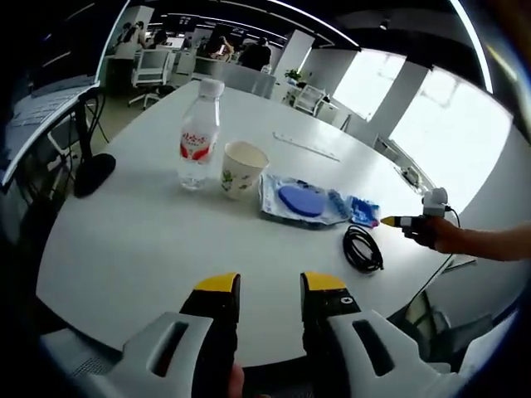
Suppose a fan blew on the blue tissue pack near (364, 212) from the side that faces away from the centre of the picture. Which way would it get pushed, right or left?
A. right
B. left
B
Should the photographer's focus distance for the blue tissue pack near (364, 212) be set nearer or farther compared with that for the paper cup near (241, 170)?
A. farther
B. nearer
A
One person says the paper cup near (241, 170) is left of the blue tissue pack near (364, 212) in the camera view; another says right. Which word did the correct person use: right or left?
A. left
B. right
A
